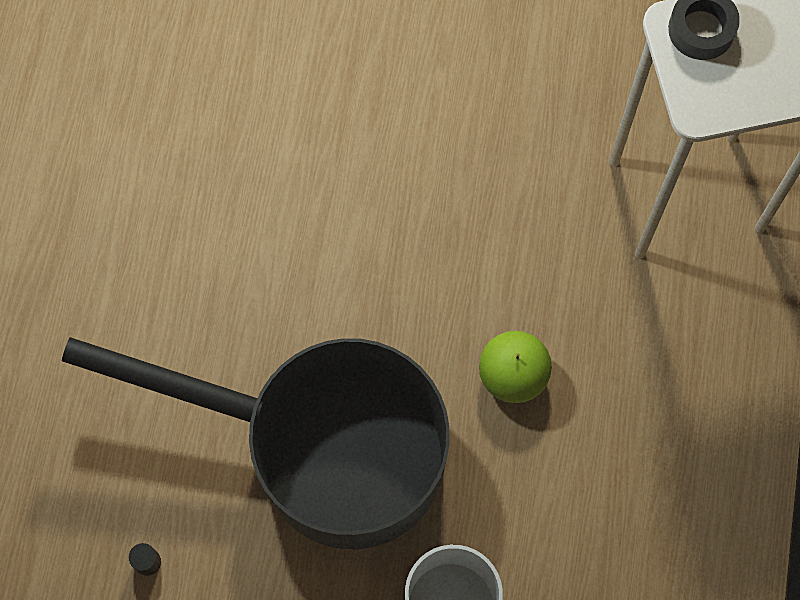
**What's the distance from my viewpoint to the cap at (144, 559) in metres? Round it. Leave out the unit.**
1.4

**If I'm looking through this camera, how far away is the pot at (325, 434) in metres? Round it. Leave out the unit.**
1.5

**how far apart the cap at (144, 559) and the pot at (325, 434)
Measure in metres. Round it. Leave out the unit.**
0.2

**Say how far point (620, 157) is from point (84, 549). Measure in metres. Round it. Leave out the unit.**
0.6

